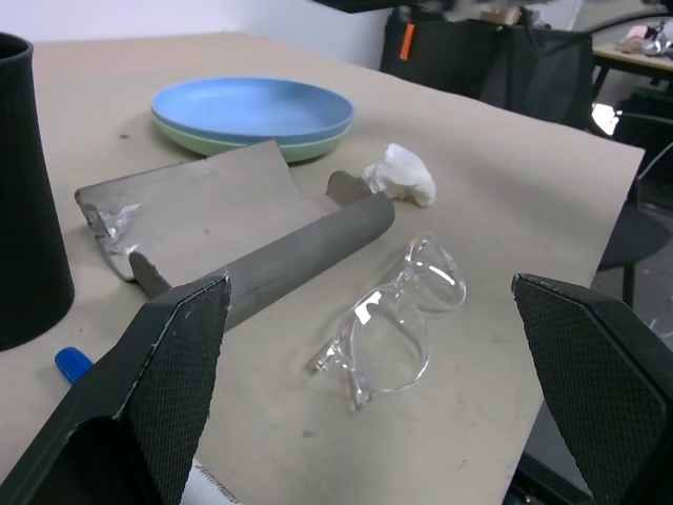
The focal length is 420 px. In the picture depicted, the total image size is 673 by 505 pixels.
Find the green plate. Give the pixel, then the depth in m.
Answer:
(314, 146), 0.329 m

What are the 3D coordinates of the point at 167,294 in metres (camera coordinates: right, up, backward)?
(-0.033, -0.008, -0.081)

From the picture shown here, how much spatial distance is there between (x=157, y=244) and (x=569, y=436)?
0.620 ft

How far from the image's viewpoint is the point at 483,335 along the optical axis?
0.631 ft

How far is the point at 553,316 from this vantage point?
84 millimetres

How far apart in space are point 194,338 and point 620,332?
0.075m

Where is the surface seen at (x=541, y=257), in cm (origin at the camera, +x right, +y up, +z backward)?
(12.9, -0.1, -25.8)

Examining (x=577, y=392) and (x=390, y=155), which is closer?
(x=577, y=392)

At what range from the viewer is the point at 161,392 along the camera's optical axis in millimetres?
64

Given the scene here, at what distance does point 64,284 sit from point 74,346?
1.04 inches

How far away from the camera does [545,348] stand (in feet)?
0.288

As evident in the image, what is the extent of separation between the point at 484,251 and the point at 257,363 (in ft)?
0.517

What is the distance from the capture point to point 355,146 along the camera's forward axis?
38.2cm

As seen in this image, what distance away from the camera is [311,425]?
144 mm

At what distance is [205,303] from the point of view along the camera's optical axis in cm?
8.5

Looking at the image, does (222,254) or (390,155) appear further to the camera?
(390,155)

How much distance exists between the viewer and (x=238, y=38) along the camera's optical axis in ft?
2.546

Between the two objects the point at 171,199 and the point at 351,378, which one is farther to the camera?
the point at 171,199
